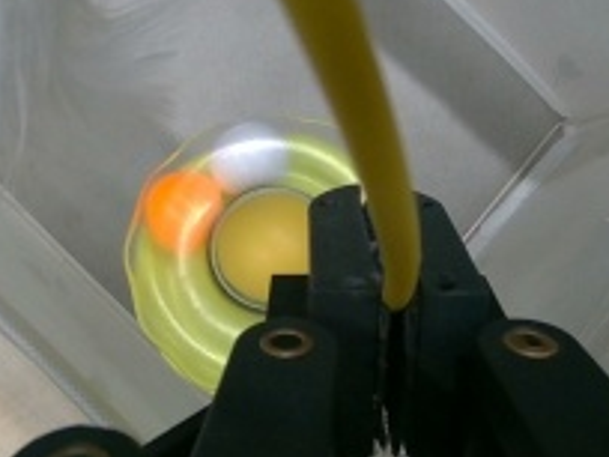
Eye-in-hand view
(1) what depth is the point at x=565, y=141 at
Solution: 15.5 inches.
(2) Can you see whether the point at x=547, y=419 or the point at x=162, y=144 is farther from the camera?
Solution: The point at x=162, y=144.
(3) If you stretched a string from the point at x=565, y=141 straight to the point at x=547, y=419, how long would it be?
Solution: 14.5 inches.
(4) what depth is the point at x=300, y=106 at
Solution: 15.0 inches.
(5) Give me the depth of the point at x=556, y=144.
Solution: 15.5 inches.
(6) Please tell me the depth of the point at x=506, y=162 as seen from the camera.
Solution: 15.4 inches.
